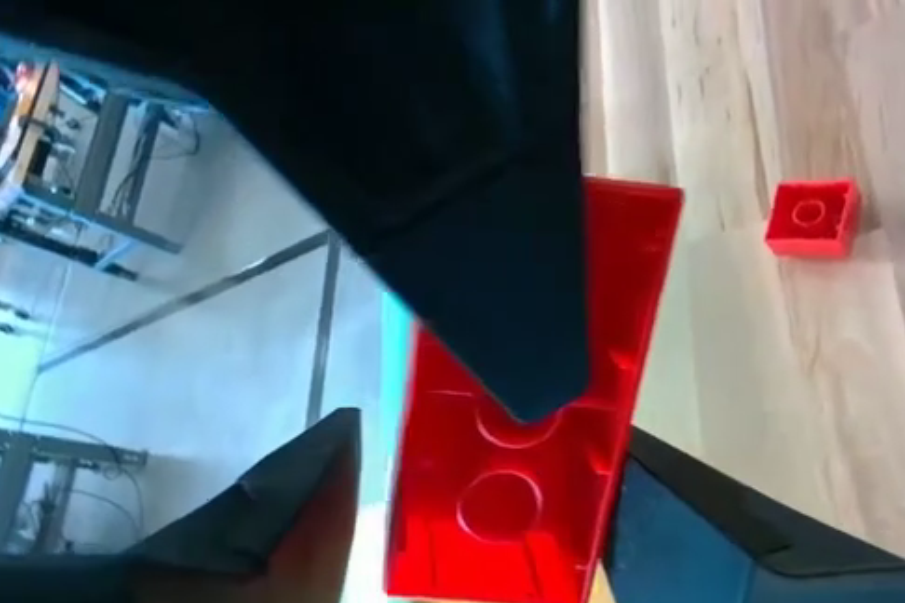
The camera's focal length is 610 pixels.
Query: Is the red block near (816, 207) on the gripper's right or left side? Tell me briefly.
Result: Easy: right.
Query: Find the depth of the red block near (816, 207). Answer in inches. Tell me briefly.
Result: Maybe 11.1 in.
